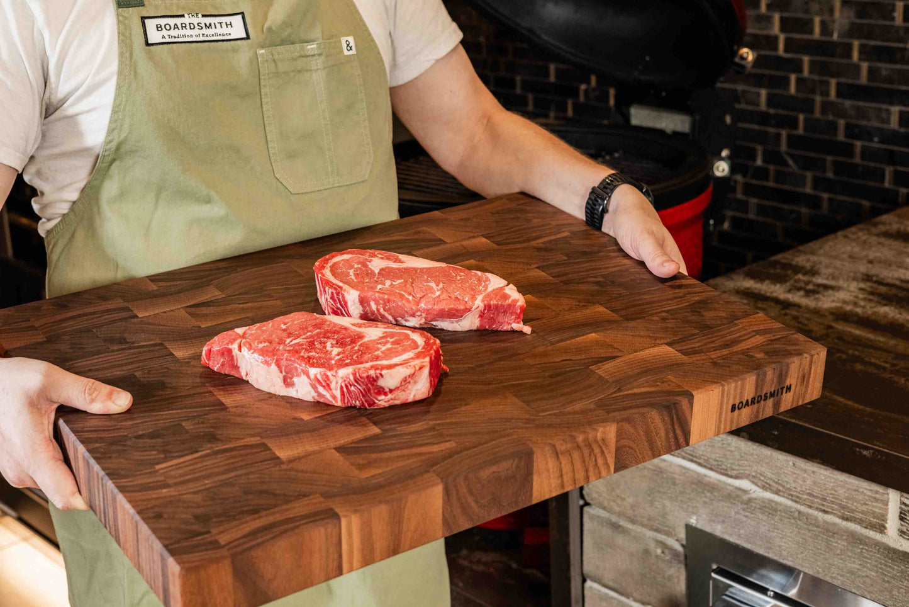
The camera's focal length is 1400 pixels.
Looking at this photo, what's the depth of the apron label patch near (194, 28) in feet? About 4.3 feet from the camera.
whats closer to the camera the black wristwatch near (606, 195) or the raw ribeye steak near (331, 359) Pretty sure it's the raw ribeye steak.
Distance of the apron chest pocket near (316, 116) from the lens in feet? Roughly 4.5 feet from the viewpoint.
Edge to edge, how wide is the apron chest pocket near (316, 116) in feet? Around 0.3 feet across.
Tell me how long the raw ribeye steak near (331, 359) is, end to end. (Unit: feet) I'd put the raw ribeye steak near (331, 359) at 0.6 feet.
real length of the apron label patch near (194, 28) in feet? 0.3 feet, roughly.
